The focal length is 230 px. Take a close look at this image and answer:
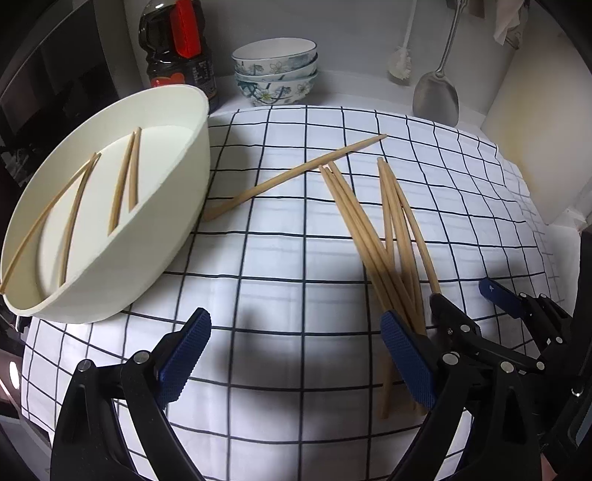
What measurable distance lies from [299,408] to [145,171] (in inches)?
10.03

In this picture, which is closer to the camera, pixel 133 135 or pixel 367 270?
pixel 367 270

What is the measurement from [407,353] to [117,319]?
0.675 feet

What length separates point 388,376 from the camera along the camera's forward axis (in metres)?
0.129

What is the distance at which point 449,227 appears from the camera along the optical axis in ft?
0.646

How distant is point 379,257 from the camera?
0.174 metres

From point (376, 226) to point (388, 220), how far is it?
0.042 feet

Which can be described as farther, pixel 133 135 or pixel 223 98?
pixel 223 98

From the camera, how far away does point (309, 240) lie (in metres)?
0.184

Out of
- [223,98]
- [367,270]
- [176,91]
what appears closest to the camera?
[367,270]

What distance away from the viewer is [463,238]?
19.1cm

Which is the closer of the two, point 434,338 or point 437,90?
point 434,338

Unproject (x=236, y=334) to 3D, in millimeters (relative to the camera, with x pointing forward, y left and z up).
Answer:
(143, 40, -63)

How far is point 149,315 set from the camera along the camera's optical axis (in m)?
0.144

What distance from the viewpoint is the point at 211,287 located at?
16.0 centimetres

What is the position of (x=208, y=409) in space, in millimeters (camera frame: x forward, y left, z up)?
(112, 58, -111)

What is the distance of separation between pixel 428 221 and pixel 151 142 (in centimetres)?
32.8

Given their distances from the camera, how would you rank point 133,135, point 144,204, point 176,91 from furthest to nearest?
point 133,135
point 176,91
point 144,204

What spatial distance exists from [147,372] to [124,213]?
0.168 metres

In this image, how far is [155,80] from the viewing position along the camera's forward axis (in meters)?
0.214

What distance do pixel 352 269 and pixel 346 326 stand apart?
0.148 feet

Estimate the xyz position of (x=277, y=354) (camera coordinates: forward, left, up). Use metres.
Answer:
(0.137, 0.012, -0.075)

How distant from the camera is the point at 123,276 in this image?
10.9 centimetres
